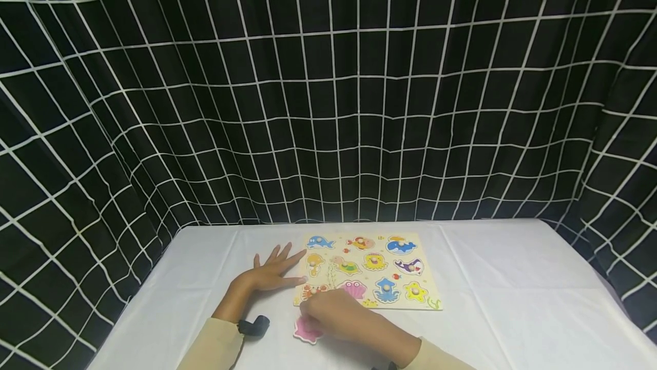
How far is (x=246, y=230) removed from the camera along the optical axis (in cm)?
76.5

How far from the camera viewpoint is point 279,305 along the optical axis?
54.9 centimetres

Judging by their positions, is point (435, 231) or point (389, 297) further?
point (435, 231)

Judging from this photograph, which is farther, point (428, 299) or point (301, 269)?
point (301, 269)

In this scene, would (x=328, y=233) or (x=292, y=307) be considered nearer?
(x=292, y=307)

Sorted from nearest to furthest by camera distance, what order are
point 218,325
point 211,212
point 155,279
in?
point 218,325
point 155,279
point 211,212

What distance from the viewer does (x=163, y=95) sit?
565mm

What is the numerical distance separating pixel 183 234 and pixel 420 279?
632 mm

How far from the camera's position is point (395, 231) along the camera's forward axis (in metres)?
0.696

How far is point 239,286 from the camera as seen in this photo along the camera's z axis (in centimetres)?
51.7

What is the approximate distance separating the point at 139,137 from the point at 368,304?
0.656 metres

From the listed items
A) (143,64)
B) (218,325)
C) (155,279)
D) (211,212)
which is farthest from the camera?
(211,212)

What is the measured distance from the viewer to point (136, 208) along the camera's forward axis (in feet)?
1.902

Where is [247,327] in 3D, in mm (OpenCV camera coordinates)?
(-127, 297, 507)

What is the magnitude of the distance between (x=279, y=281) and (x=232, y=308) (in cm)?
11.9

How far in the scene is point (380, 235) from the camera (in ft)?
2.255

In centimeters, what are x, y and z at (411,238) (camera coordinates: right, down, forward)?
(24.7, 14.4, 67.2)

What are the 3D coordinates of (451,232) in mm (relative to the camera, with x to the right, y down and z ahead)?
(351, 131, 683)

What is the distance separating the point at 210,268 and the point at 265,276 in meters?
0.175

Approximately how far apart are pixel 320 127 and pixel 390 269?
384mm

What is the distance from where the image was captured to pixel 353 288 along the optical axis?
575 millimetres

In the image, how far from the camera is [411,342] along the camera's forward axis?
0.382 m

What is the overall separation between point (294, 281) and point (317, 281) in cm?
5.1
